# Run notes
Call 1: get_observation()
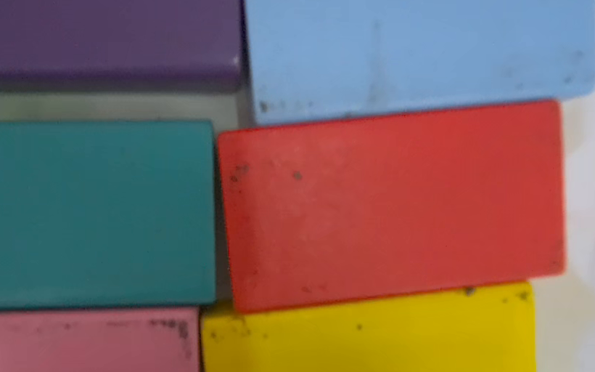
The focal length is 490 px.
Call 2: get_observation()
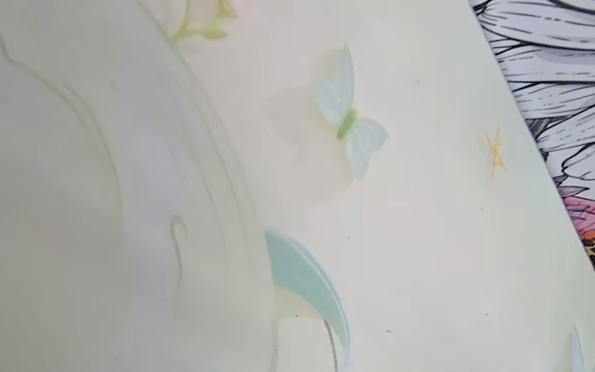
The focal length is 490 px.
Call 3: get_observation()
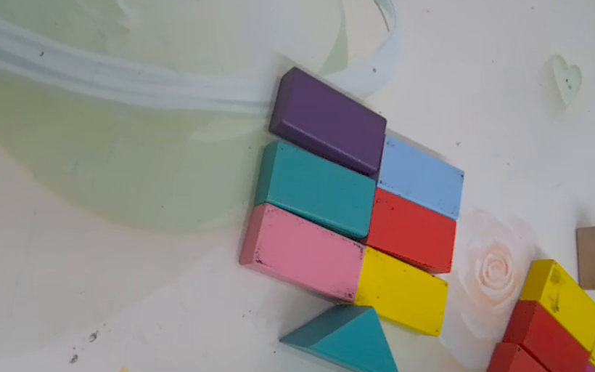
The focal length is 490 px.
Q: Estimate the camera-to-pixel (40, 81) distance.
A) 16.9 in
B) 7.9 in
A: B
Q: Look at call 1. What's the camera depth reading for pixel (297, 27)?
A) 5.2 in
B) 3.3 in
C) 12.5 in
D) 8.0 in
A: B
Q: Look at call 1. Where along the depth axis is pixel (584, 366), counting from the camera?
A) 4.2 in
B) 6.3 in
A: A
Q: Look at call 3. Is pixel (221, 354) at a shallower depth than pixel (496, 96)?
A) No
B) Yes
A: B
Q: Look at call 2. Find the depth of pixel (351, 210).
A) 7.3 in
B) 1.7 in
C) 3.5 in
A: A
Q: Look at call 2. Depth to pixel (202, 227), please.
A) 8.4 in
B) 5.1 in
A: B
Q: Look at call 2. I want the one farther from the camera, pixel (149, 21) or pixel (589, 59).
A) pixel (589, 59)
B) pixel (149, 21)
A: A
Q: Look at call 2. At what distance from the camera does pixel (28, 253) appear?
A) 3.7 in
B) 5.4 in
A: A
